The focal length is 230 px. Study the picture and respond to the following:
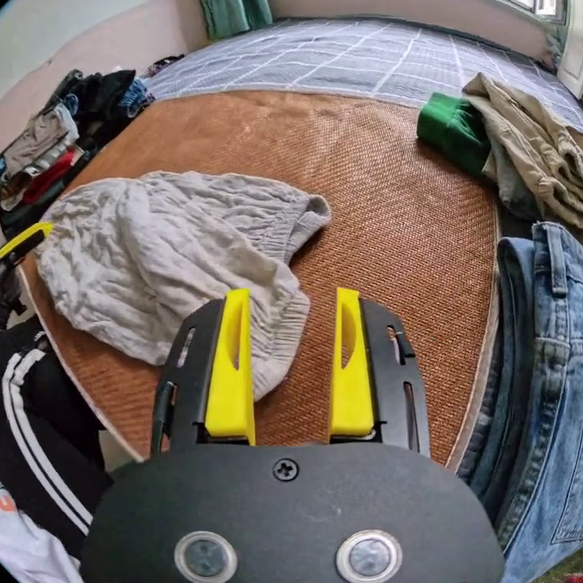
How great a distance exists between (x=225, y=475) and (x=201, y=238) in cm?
24.4

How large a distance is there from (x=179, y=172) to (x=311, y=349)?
0.348 meters

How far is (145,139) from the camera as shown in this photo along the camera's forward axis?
420 mm

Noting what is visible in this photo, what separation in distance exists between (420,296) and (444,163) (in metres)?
0.203

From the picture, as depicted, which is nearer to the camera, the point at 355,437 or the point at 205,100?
the point at 355,437

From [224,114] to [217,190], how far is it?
0.860 feet

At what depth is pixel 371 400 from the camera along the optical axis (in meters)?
0.066

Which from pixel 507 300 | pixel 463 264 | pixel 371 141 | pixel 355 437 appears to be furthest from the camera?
pixel 371 141

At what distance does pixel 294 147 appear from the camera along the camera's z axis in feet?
1.004

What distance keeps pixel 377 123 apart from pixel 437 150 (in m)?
0.108

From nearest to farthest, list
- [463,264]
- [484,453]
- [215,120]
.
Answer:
[484,453]
[463,264]
[215,120]

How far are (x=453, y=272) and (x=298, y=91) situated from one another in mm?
471

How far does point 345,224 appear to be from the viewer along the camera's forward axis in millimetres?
236

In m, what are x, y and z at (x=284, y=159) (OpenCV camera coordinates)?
(-0.012, -0.188, 0.299)

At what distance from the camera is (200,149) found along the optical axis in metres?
0.347

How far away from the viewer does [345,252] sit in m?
0.222

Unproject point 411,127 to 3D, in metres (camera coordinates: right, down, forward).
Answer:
(0.188, -0.264, 0.284)

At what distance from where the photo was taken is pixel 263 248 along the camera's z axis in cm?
23.0

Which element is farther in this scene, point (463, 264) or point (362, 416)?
point (463, 264)

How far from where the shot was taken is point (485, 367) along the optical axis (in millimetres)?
154

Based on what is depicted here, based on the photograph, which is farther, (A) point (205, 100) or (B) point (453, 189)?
(A) point (205, 100)

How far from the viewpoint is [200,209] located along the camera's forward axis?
264mm

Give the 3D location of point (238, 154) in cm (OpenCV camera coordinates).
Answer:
(-8.6, -21.4, 32.2)
